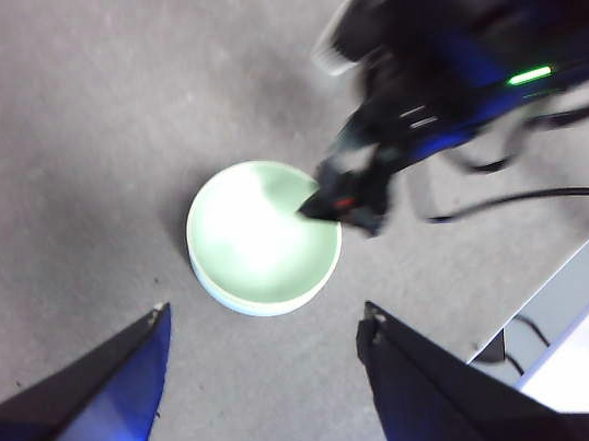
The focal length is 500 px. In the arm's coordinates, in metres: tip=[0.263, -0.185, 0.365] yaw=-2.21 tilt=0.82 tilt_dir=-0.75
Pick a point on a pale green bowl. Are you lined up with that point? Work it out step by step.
Pale green bowl: at (262, 257)
Spot straight below the gripper: (222, 419)
Error right in the image: about 0.034 m
Error up in the image: about 0.151 m
Image right, in the arm's axes = (cos(yaw), sin(yaw)) = (cos(-2.21), sin(-2.21)) = (-0.597, -0.803)
Image up, in the arm's axes = (-sin(yaw), cos(yaw)) = (0.803, -0.597)
Move = error right * image right + error up * image up = 0.034 * (-0.597, -0.803) + 0.151 * (0.803, -0.597) = (0.101, -0.117) m
Target = tip + move = (0.263, -0.185) + (0.101, -0.117) = (0.364, -0.302) m
Distance to move = sqrt(0.101^2 + (-0.117)^2) = 0.155 m
Lined up (within 0.02 m)? 0.155 >= 0.02, so no
